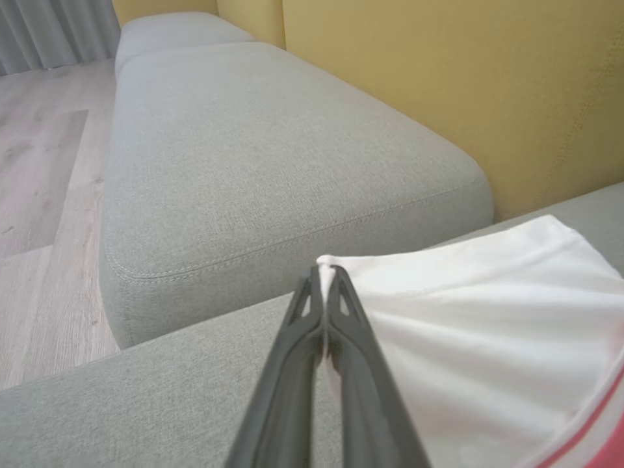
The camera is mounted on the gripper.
- Tell me whether the point at x=43, y=47 is closer to the camera than the point at x=176, y=312. (Y/N)
- N
- Calculate the distance from the point at x=414, y=182 to the point at x=522, y=40.
- 25.4cm
- Estimate the distance between the camera and the point at x=429, y=122.
- 63.5cm
- What's the range from the camera to the point at x=372, y=103?
- 65.6cm
- Is the point at x=414, y=182 less than 60cm from the camera? (Y/N)
- Y
- what depth is the point at x=49, y=67 at
- 263.5cm
